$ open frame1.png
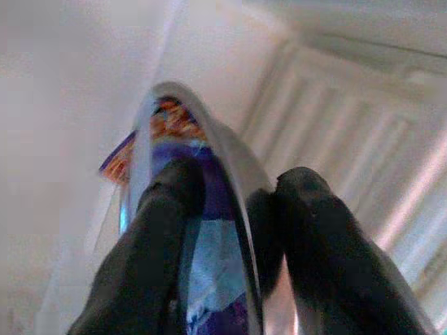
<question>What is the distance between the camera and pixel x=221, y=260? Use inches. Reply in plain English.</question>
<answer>Close to 3.7 inches.</answer>
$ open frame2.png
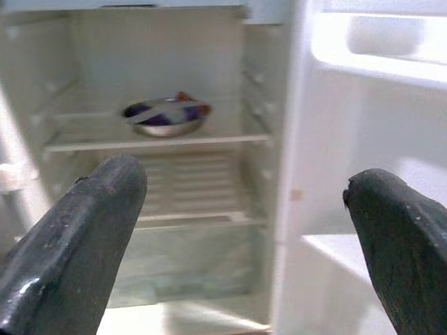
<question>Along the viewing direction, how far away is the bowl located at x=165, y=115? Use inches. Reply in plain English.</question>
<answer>Approximately 21.2 inches.</answer>
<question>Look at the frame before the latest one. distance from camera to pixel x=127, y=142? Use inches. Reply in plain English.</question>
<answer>Maybe 7.6 inches.</answer>
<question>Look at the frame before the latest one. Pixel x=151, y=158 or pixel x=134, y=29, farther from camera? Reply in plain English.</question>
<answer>Pixel x=134, y=29 is more distant.</answer>
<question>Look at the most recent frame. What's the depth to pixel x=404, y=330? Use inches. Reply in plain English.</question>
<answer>That's 3.0 inches.</answer>
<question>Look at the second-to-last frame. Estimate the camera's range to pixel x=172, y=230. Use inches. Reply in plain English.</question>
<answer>Maybe 2.6 inches.</answer>
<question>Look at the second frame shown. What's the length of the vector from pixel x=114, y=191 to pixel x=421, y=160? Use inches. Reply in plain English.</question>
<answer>~12.7 inches</answer>
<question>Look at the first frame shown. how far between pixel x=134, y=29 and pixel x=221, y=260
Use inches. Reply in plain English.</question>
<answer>Roughly 8.0 inches in a straight line.</answer>
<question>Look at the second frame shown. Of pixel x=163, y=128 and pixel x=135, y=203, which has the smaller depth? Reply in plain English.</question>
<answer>Pixel x=135, y=203 is the nearer one.</answer>
